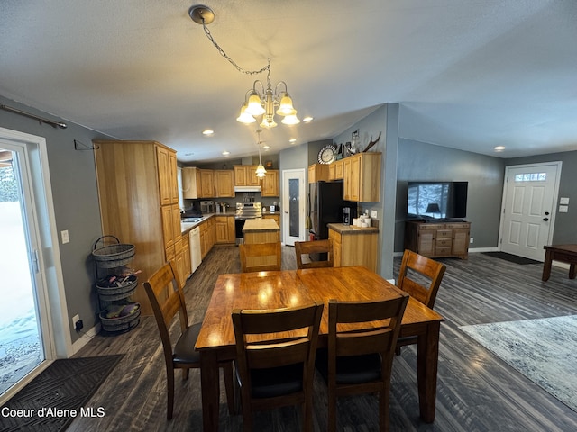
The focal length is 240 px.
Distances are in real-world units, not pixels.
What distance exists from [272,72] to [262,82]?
8.0 inches

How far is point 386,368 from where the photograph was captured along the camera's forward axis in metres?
1.38

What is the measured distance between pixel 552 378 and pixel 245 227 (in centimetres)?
384

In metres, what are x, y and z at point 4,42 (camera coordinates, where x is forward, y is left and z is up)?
(1.22, 1.42, 0.87)

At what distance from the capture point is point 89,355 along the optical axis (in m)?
2.32

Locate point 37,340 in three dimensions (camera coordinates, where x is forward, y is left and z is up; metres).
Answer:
(2.38, 2.46, -1.22)

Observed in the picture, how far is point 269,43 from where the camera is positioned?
5.43ft

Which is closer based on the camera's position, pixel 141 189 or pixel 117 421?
pixel 117 421

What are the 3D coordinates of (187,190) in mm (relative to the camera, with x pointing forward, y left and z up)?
(6516, 2696, 689)

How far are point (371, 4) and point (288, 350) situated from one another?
1.97 metres

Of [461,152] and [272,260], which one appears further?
[461,152]

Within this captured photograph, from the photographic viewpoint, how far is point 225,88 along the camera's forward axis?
2.23m

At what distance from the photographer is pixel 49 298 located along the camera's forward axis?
7.18 feet

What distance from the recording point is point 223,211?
23.2 feet

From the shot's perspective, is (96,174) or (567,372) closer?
(567,372)

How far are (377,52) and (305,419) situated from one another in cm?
262

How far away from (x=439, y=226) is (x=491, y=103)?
109 inches

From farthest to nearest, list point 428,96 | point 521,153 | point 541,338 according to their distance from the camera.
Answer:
1. point 521,153
2. point 428,96
3. point 541,338

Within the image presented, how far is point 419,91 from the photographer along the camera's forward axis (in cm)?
294

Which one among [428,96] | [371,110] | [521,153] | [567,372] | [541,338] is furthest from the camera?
[521,153]

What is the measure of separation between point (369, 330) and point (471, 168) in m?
6.03

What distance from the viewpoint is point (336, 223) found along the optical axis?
4.68 metres

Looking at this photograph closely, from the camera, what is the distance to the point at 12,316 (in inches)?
87.5
